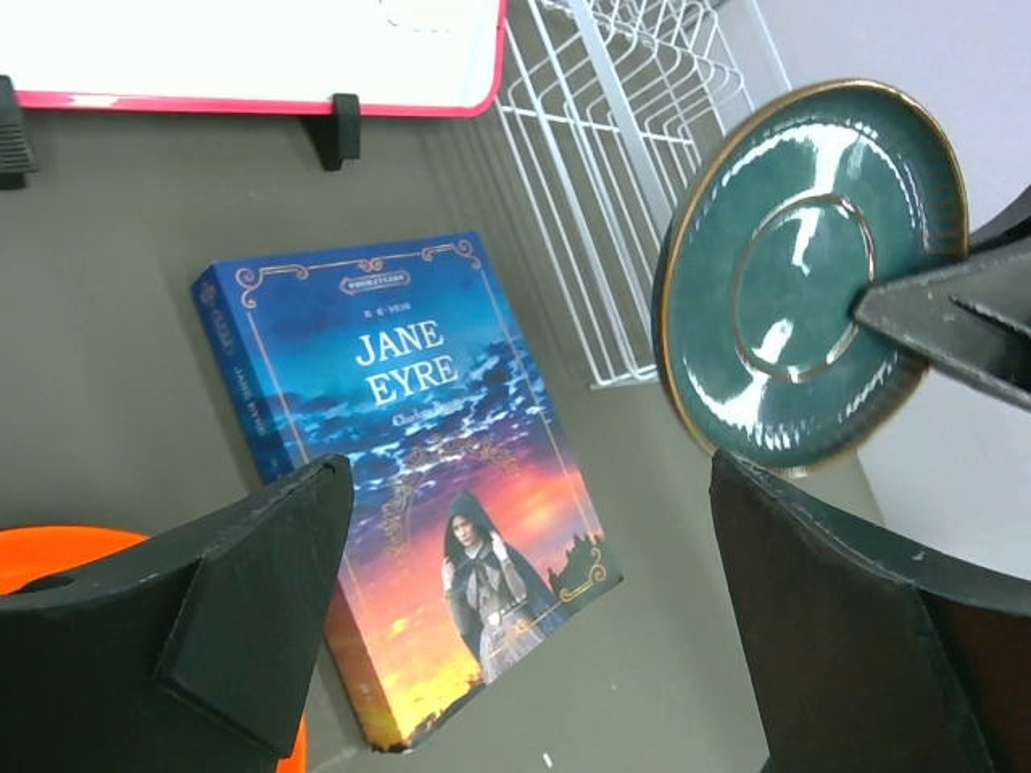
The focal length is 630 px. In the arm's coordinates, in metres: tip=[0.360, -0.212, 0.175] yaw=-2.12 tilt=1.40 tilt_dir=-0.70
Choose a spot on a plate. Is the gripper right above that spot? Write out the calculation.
Plate: at (832, 194)
Where the gripper would land: (277, 566)
Offset right in the image ~ 0.094 m
Offset up in the image ~ 0.109 m
Image right, in the arm's axes = (cos(yaw), sin(yaw)) = (cos(-2.12), sin(-2.12)) = (-0.522, -0.853)
Image up, in the arm's axes = (-sin(yaw), cos(yaw)) = (0.853, -0.522)
Move = offset right * image right + offset up * image up = 0.094 * (-0.522, -0.853) + 0.109 * (0.853, -0.522) = (0.044, -0.137) m
Goal = tip + move = (0.360, -0.212) + (0.044, -0.137) = (0.404, -0.349) m
Length of the move = sqrt(0.044**2 + (-0.137)**2) = 0.144 m
Lined up (within 0.02 m)? 0.144 >= 0.02, so no
